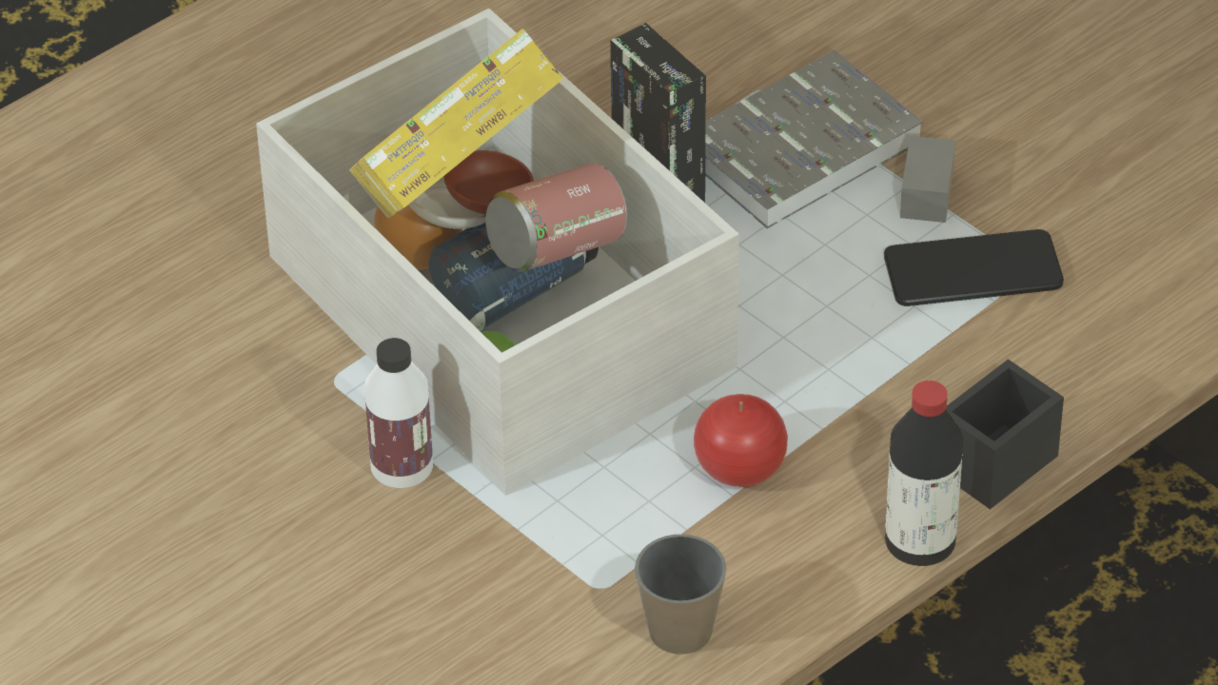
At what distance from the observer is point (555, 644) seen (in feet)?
11.35

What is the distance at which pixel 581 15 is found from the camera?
13.207ft

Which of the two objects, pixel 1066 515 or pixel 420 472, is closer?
pixel 420 472

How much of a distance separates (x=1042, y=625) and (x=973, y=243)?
0.83 metres

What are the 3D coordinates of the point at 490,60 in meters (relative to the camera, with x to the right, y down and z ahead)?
(-0.104, -0.247, 3.541)

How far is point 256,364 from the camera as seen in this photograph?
369.6 centimetres

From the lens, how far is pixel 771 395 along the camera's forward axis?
366.0 cm

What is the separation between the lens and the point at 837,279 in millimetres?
3762

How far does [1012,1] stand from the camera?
403.2 cm

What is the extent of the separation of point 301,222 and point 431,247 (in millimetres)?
125

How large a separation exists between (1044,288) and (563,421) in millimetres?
492

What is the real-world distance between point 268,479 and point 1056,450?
70.2cm

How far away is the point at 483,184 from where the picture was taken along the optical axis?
145.82 inches

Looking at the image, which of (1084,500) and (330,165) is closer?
(330,165)

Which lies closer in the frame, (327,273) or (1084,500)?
(327,273)

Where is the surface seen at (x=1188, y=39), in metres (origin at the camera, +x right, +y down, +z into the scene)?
(0.573, -0.299, 3.989)

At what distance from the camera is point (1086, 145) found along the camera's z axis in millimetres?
3885
